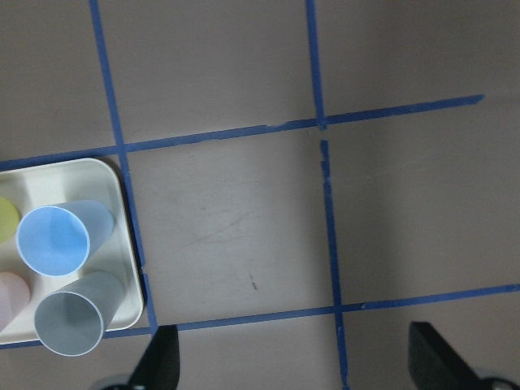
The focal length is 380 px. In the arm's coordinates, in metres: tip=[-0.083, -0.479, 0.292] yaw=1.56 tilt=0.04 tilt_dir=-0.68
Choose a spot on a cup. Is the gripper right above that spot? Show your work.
Cup: pixel (58, 236)
Going straight down, the gripper lands at: (280, 206)
Gap right in the image: about -0.260 m
Gap up in the image: about -0.025 m
Image right, in the arm's axes = (cos(yaw), sin(yaw)) = (cos(1.56), sin(1.56)) = (0.011, 1.000)
Image up, in the arm's axes = (-sin(yaw), cos(yaw)) = (-1.000, 0.011)
Move = gap right * image right + gap up * image up = -0.260 * (0.011, 1.000) + (-0.025) * (-1.000, 0.011) = (0.022, -0.260) m
New position = tip + move = (-0.083, -0.479) + (0.022, -0.260) = (-0.061, -0.739) m
Length of the move = sqrt(0.022^2 + (-0.260)^2) = 0.261 m
Lined up (within 0.02 m)? 0.261 >= 0.02, so no
